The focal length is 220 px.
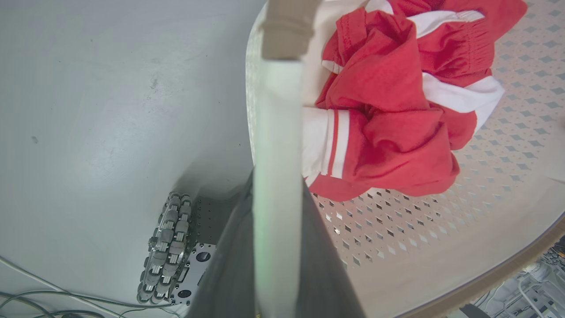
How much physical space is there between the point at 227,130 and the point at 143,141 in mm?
170

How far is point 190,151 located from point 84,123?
0.198 metres

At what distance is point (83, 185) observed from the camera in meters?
0.434

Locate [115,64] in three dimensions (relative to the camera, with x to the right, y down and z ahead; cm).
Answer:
(-29.8, -15.8, 37.8)

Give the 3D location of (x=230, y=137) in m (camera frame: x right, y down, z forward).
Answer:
(-0.114, -0.034, 0.481)

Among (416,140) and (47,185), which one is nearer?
(416,140)

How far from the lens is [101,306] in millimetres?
567

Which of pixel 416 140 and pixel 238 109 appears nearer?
pixel 416 140

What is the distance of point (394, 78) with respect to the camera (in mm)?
173

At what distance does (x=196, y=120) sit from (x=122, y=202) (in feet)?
0.823

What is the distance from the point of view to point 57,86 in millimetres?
365

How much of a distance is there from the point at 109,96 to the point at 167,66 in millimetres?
120

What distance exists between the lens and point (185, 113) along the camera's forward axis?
439 millimetres

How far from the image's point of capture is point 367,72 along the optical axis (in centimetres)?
17.5

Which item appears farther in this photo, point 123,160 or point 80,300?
point 80,300

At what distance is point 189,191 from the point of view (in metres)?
0.504

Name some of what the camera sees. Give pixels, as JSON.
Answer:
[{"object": "laundry basket", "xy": [419, 230]}]

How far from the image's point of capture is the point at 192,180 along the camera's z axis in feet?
1.629
